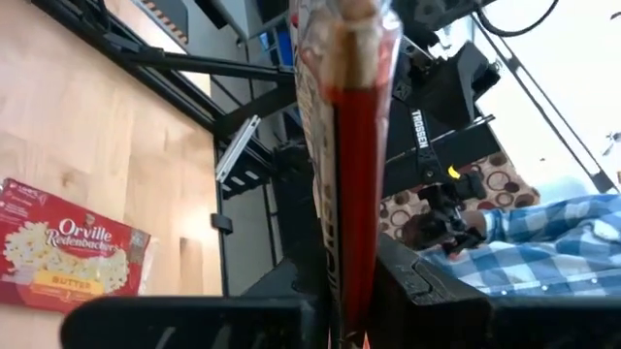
### Work out how far the bag near (339, 194) is from the camera's viewpoint.
0.059 m

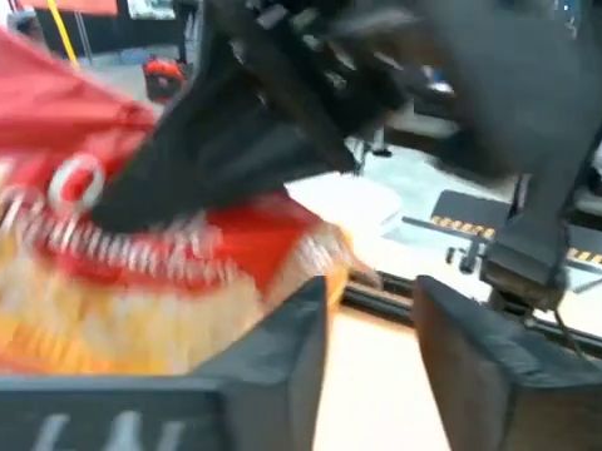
### Work out how far the spot at pixel (489, 301) is from the camera's viewpoint.
0.483 m

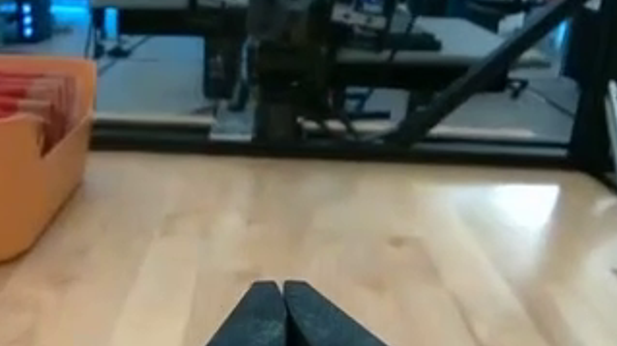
### Work out how far the spot at pixel (227, 227) is from the camera's viewpoint.
0.558 m

